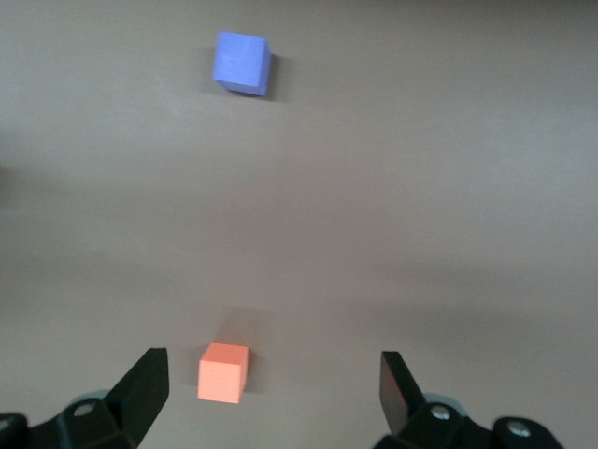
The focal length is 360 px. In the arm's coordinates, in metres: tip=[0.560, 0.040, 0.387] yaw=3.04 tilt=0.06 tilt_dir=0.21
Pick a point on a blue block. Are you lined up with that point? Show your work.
Blue block: at (244, 56)
Where the gripper would land: (305, 231)
Error right in the image: about -0.072 m
Error up in the image: about 0.234 m
Image right, in the arm's axes = (cos(yaw), sin(yaw)) = (cos(3.04), sin(3.04)) = (-0.995, 0.101)
Image up, in the arm's axes = (-sin(yaw), cos(yaw)) = (-0.101, -0.995)
Move = error right * image right + error up * image up = -0.072 * (-0.995, 0.101) + 0.234 * (-0.101, -0.995) = (0.048, -0.240) m
Goal = tip + move = (0.560, 0.040) + (0.048, -0.240) = (0.608, -0.200) m
Length of the move = sqrt(0.048^2 + (-0.240)^2) = 0.245 m
Lined up (within 0.02 m)? 0.245 >= 0.02, so no
